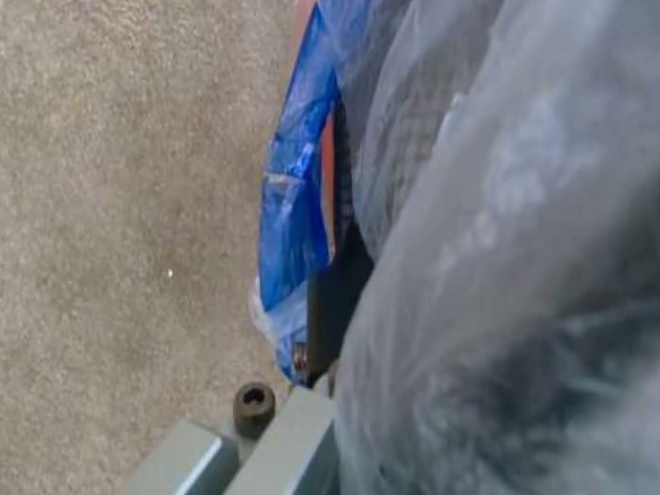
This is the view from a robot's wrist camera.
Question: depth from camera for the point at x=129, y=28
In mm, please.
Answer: approx. 296mm

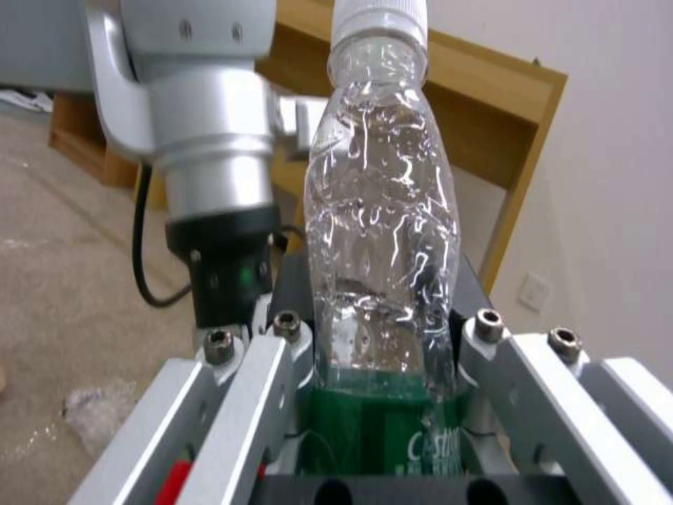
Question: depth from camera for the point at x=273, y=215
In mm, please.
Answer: approx. 203mm

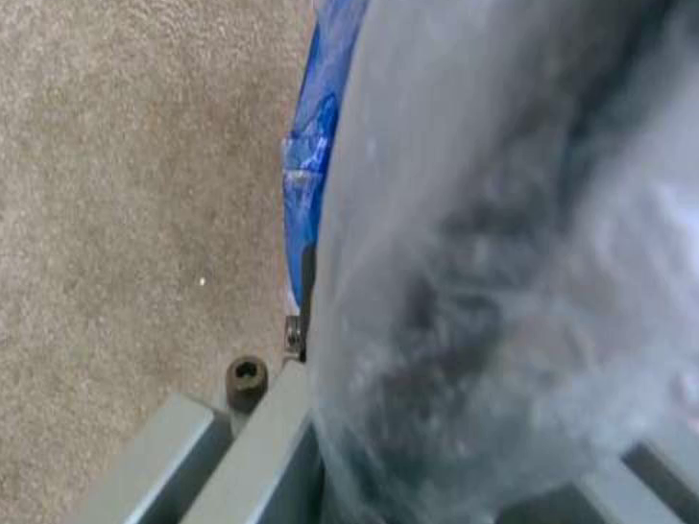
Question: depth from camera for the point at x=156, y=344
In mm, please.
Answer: approx. 281mm

